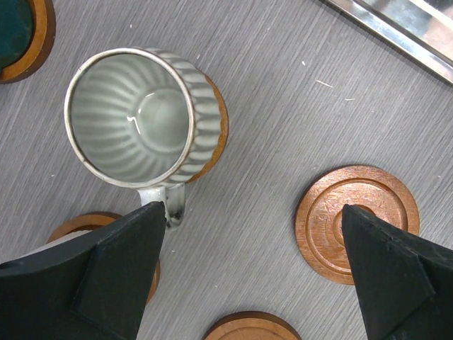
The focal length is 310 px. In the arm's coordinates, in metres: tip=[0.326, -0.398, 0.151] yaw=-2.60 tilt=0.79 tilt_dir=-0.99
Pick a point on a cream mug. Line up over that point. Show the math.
Cream mug: pixel (141, 112)
Spot straight below the gripper: (259, 180)
Gap right in the picture ≈ -0.102 m
Gap up in the picture ≈ 0.060 m
Picture right, in the arm's axes = (cos(yaw), sin(yaw)) = (cos(-2.60), sin(-2.60)) = (-0.857, -0.516)
Picture up, in the arm's axes = (-sin(yaw), cos(yaw)) = (0.516, -0.857)
Move = gap right × picture right + gap up × picture up = -0.102 × (-0.857, -0.516) + 0.060 × (0.516, -0.857) = (0.118, 0.001) m
Goal = tip + move = (0.326, -0.398) + (0.118, 0.001) = (0.444, -0.397) m
Length of the move = √(0.118² + 0.001²) = 0.118 m
Already lined up (within 0.02 m)? 0.118 ≥ 0.02, so no
